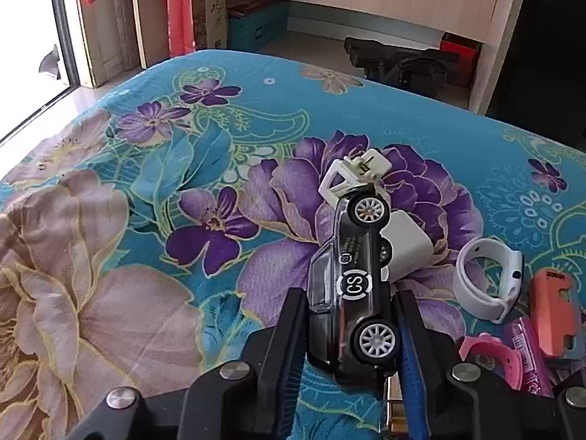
the black toy car at column 354, row 342, width
Reply in plain English.
=> For the black toy car at column 354, row 342, the width is 26 mm.
Which would the camera see as farther away: the white watch at column 484, row 306 or the black toy car at column 354, row 342? Reply in plain English.
=> Between the white watch at column 484, row 306 and the black toy car at column 354, row 342, the greater distance from the camera belongs to the white watch.
What's the camera's distance to the pink toy at column 488, row 351? Reply in plain English.
=> Judging by eye, the pink toy at column 488, row 351 is 209 mm from the camera.
